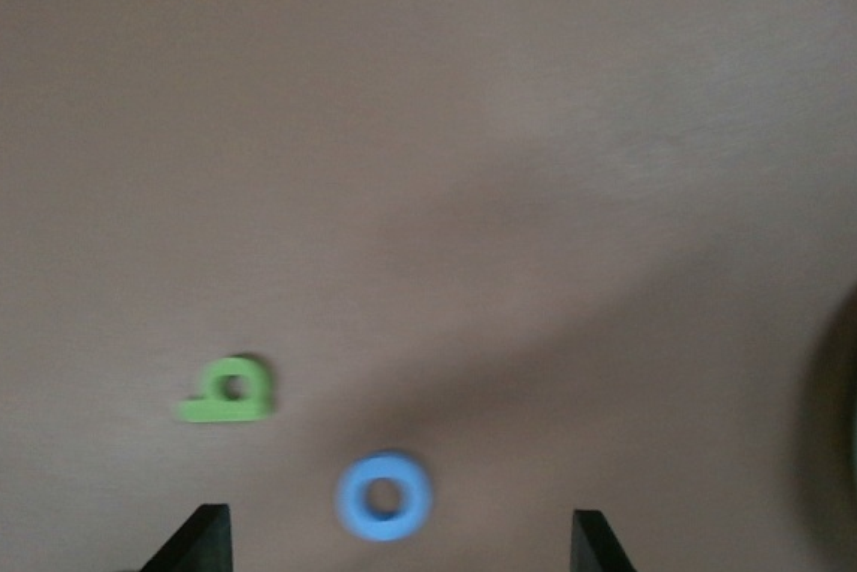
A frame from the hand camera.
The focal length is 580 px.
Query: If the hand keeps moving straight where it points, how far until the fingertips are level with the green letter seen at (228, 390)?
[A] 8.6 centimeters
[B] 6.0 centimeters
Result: [B] 6.0 centimeters
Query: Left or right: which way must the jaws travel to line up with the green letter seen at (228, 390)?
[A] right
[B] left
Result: [B] left
